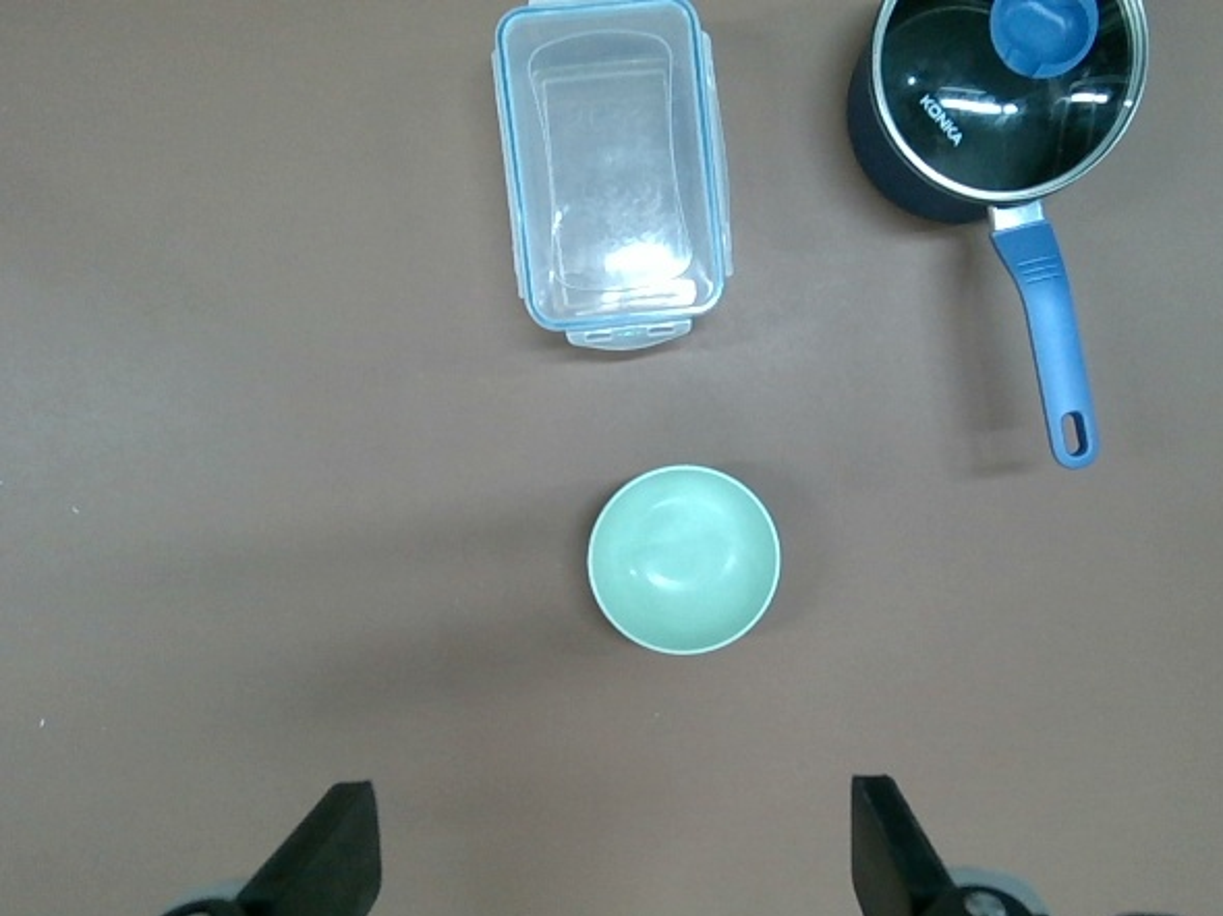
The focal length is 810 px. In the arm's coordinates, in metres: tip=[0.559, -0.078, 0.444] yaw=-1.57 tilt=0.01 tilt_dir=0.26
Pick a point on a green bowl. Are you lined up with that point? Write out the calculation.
Green bowl: at (685, 539)
Where the gripper would land: (650, 519)
Offset right in the picture ≈ 0.025 m
Offset up in the picture ≈ -0.016 m
Picture right, in the arm's axes = (cos(yaw), sin(yaw)) = (cos(-1.57), sin(-1.57)) = (0.001, -1.000)
Picture up, in the arm's axes = (-sin(yaw), cos(yaw)) = (1.000, 0.001)
Move = offset right · picture right + offset up · picture up = 0.025 · (0.001, -1.000) + (-0.016) · (1.000, 0.001) = (-0.016, -0.025) m
New position = tip + move = (0.559, -0.078) + (-0.016, -0.025) = (0.543, -0.103) m
Distance to move = √((-0.016)² + (-0.025)²) = 0.030 m
Lined up (within 0.02 m)? 0.030 ≥ 0.02, so no
